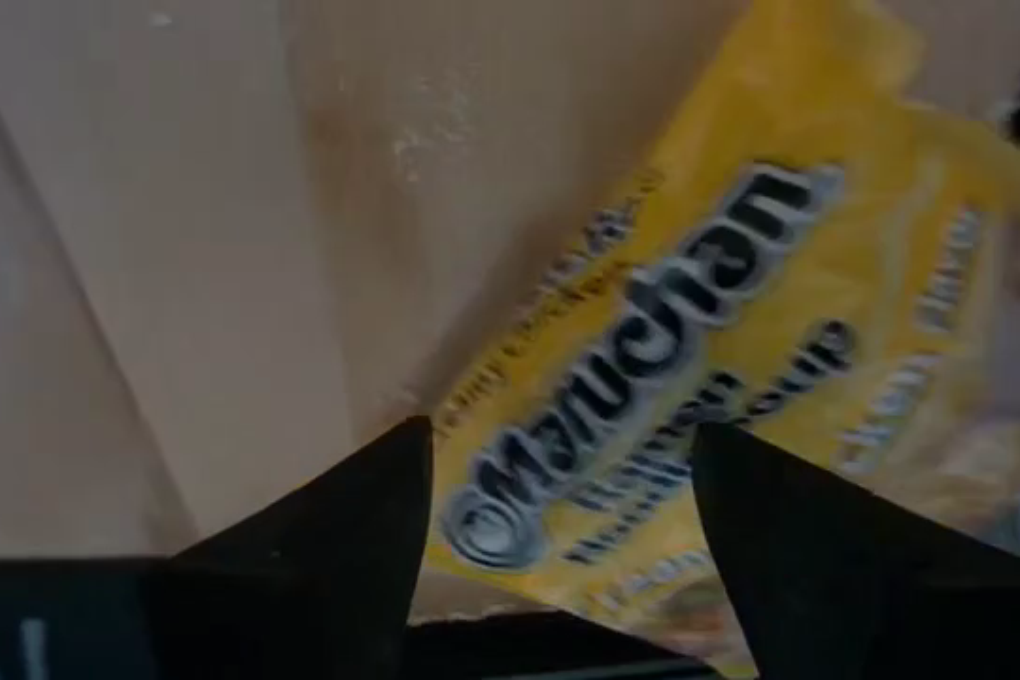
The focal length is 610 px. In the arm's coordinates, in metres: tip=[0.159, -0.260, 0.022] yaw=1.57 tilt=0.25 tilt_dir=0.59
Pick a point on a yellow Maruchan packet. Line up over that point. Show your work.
Yellow Maruchan packet: at (833, 286)
Spot straight below the gripper: (569, 441)
Gap right in the image ≈ 0.042 m
Gap up in the image ≈ 0.030 m
Image right, in the arm's axes = (cos(yaw), sin(yaw)) = (cos(1.57), sin(1.57)) = (0.001, 1.000)
Image up, in the arm's axes = (-sin(yaw), cos(yaw)) = (-1.000, 0.001)
Move = gap right × image right + gap up × image up = 0.042 × (0.001, 1.000) + 0.030 × (-1.000, 0.001) = (-0.030, 0.042) m
Target = tip + move = (0.159, -0.260) + (-0.030, 0.042) = (0.129, -0.218) m
Distance to move = √((-0.030)² + 0.042²) = 0.052 m
Lined up already (within 0.02 m)? 0.052 ≥ 0.02, so no
